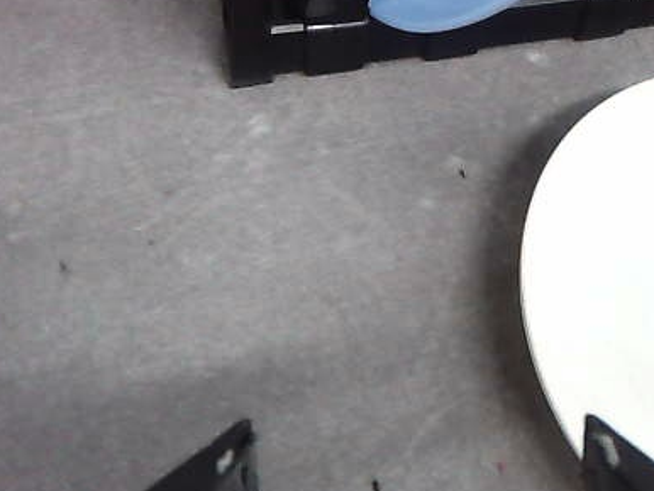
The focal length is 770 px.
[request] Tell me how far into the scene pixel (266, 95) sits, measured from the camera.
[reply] about 306 millimeters
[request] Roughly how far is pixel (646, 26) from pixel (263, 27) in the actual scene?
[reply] about 180 millimeters
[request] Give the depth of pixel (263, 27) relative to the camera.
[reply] about 284 millimeters
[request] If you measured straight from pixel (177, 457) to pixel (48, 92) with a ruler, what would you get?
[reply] about 142 millimeters
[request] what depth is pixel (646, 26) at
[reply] about 342 millimeters
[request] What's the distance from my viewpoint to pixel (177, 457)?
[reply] about 247 millimeters
